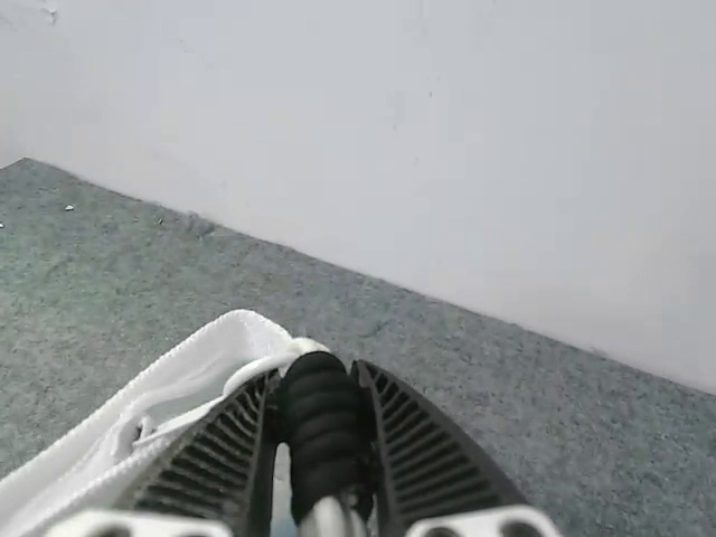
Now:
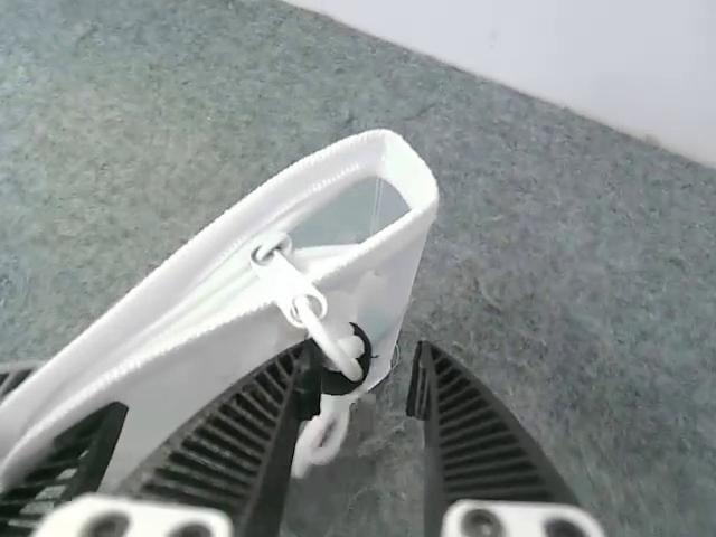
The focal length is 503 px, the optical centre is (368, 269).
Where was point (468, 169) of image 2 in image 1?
[425, 383]
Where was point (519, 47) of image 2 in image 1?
[462, 271]
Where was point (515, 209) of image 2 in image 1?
[476, 425]
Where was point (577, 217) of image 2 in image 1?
[540, 431]
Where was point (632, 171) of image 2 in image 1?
[586, 383]
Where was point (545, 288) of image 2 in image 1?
hidden
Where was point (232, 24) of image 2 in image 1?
[202, 254]
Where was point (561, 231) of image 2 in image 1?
[525, 447]
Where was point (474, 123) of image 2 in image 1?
[428, 338]
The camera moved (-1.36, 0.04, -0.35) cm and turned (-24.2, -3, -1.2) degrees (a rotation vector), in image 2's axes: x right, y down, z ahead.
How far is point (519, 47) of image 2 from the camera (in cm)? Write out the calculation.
Match in image 1: (462, 271)
Lens distortion: small
With the camera's turn undone = (462, 271) rotated by (24.2, 3, 1.2) degrees = (503, 47)
Shift in x = 503 − 519 = -16 px
Pixels from centre = 503 − 368 = 135 px
Depth = (focal length × move right − pixels from centre × move ahead) ÷ shift = (503 × (-1.36) − 135 × (-0.35)) ÷ (-16) = (-684.08 − (-47.25)) ÷ (-16) = -636.83 ÷ (-16) = 39.8 cm
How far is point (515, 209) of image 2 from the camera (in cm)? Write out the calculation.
Match in image 1: (476, 425)
Lens distortion: small
With the camera's turn undone = (476, 425) rotated by (24.2, 3, 1.2) degrees = (498, 210)
Shift in x = 498 − 515 = -17 px
Pixels from centre = 498 − 368 = 130 px
Depth = (focal length × move right − pixels from centre × move ahead) ÷ shift = (503 × (-1.36) − 130 × (-0.35)) ÷ (-17) = (-684.08 − (-45.5)) ÷ (-17) = -638.58 ÷ (-17) = 37.6 cm
